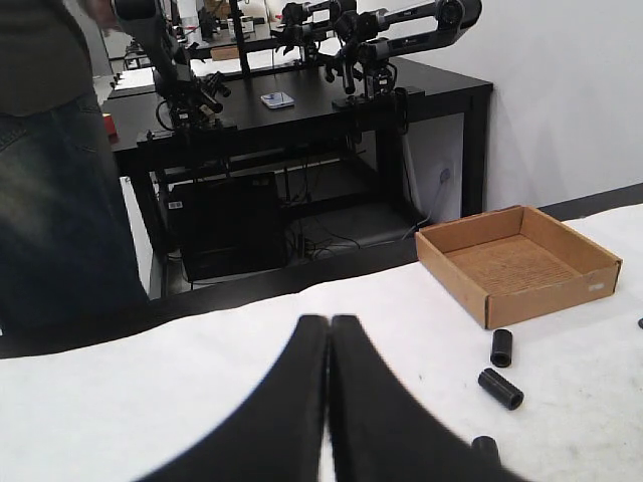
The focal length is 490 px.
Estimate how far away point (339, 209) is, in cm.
244.2
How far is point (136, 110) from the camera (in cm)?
168.8
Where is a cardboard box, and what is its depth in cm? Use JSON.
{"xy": [543, 295], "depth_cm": 48.2}
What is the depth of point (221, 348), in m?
0.51
